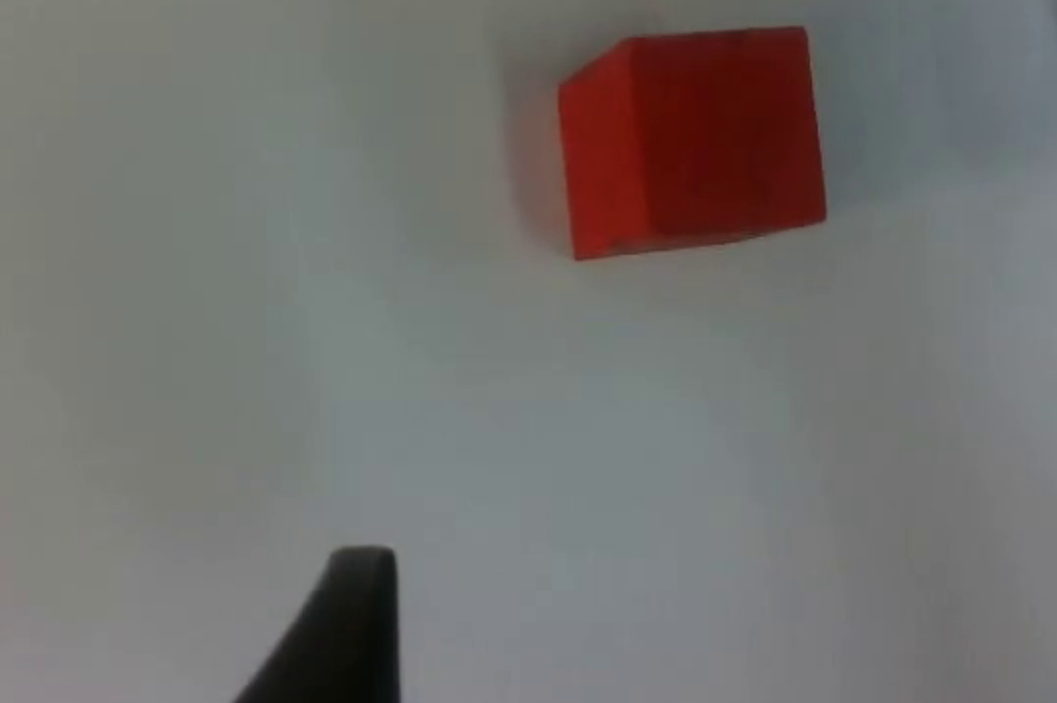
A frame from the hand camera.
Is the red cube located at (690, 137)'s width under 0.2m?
Yes
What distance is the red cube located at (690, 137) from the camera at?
Roughly 29.1cm
